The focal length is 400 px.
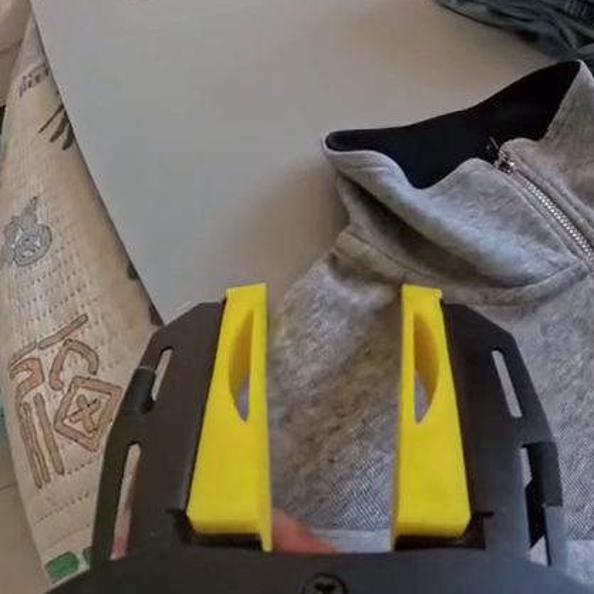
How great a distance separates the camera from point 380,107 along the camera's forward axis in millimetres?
292

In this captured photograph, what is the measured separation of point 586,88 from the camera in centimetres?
22.2

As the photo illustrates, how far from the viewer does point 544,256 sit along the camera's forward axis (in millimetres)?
196

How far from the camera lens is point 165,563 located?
5.2 cm

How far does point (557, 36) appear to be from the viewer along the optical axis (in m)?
0.343

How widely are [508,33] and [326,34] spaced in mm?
238

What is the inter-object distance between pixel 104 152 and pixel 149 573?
1.004 feet

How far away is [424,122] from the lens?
25.5cm

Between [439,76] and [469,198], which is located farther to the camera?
[439,76]

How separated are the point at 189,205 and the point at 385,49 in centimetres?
27.1

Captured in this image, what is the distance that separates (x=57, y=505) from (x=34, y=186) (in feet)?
0.864

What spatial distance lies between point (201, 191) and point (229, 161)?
0.032m

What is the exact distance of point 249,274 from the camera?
0.708 feet

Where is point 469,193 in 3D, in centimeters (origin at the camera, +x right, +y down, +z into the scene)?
(10.4, -6.2, 22.0)

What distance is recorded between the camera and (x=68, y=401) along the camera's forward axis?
20.5 cm

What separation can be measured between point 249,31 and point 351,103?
0.188m

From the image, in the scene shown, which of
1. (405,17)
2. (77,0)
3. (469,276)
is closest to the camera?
(469,276)

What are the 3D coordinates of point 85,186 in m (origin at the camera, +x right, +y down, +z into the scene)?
(-0.169, -0.085, 0.285)

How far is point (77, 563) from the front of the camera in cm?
16.3

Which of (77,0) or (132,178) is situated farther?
(77,0)

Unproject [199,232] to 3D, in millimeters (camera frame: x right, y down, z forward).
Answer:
(-59, -38, 234)

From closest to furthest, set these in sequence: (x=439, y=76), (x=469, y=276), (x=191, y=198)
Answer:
(x=469, y=276) → (x=191, y=198) → (x=439, y=76)

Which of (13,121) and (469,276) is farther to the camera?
(13,121)
